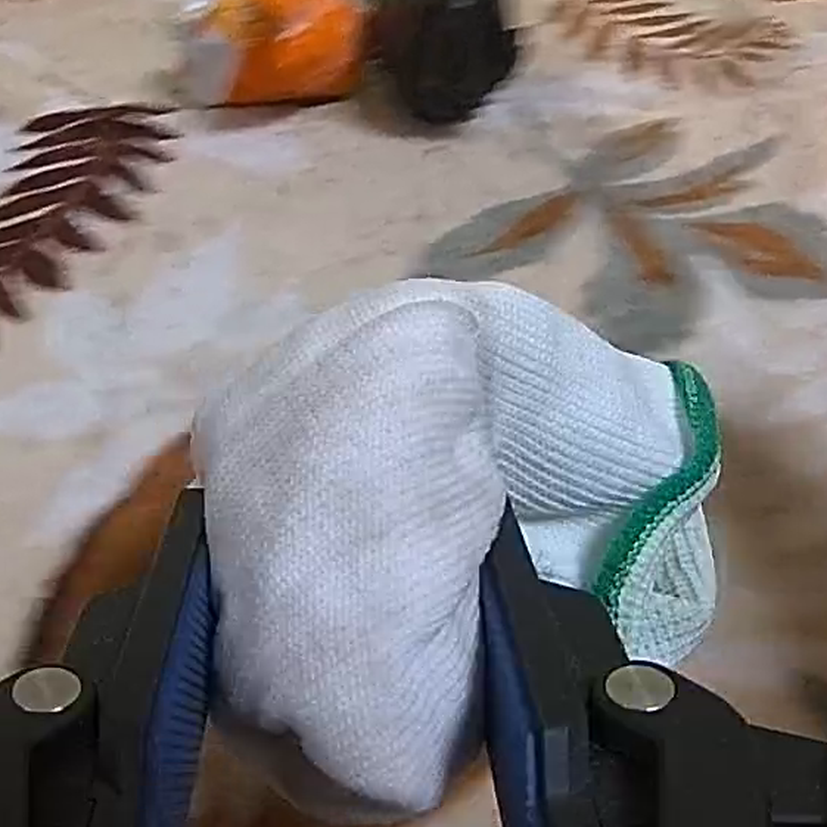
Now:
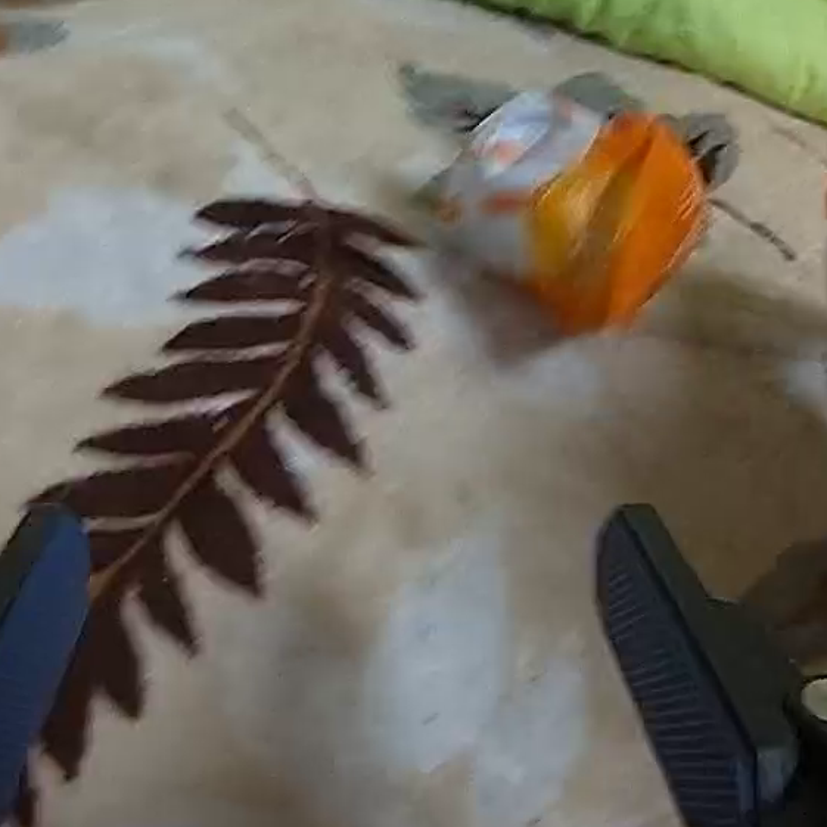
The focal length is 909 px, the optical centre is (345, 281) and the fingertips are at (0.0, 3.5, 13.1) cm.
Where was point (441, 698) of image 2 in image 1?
[186, 316]
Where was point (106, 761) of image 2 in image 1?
out of view
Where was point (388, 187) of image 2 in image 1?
[158, 83]
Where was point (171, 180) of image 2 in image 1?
[2, 114]
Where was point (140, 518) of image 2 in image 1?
out of view
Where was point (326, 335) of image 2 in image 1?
[109, 167]
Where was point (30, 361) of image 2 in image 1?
out of view
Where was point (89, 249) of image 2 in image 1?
out of view
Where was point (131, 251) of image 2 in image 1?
out of view
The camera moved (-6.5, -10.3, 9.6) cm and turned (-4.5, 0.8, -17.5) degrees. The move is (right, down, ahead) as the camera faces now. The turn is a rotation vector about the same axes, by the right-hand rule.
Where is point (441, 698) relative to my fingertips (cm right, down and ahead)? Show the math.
Same point in image 1: (186, 316)
Lens distortion: significant, but it mostly cancels in the depth
Without the rotation = (186, 316) rotated by (4.5, -0.8, 17.5) degrees = (180, 194)
Disparity in y = 194 - 698 = -504 px
Pixels from centre = 194 - 281 = -87 px
Depth = (focal length · move down - pixels from centre · move ahead) / disparity = (909 · (-10.3) - (-87) · 9.6) / (-504) = (-9362.7 - (-835.2)) / (-504) = -8527.5 / (-504) = 16.9 cm
Right of the camera ≈ 1.9 cm
Down from the camera ≈ 8.4 cm
From the fingertips = (right, down, depth) - fingertips = (1.9, 8.4, 16.9) - (0.0, 3.5, 13.1) = (1.9, 4.9, 3.8) cm
Is that point where the fingertips would close? no
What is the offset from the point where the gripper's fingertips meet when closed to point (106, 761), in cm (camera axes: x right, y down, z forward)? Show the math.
Same point in image 1: out of view, so can't triangulate
Depth ≈ 13.2 cm
Right of the camera ≈ -4.0 cm
Down from the camera ≈ 8.0 cm
From the fingertips = (right, down, depth) - fingertips = (-4.0, 8.0, 13.2) - (0.0, 3.5, 13.1) = (-4.0, 4.5, 0.1) cm
Is that point where the fingertips would close? no
